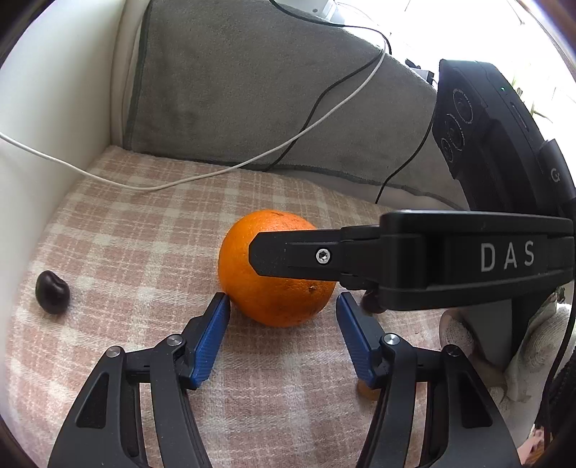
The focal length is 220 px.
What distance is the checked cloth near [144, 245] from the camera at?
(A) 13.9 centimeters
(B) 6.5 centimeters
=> (A)
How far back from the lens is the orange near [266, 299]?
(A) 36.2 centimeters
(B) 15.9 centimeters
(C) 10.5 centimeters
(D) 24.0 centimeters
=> (C)
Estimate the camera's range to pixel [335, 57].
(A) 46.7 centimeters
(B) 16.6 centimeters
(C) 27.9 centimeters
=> (B)
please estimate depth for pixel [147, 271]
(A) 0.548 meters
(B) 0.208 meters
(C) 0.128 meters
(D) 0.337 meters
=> (C)
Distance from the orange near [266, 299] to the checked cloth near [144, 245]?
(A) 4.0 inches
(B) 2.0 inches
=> (A)
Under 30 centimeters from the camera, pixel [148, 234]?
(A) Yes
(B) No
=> (A)
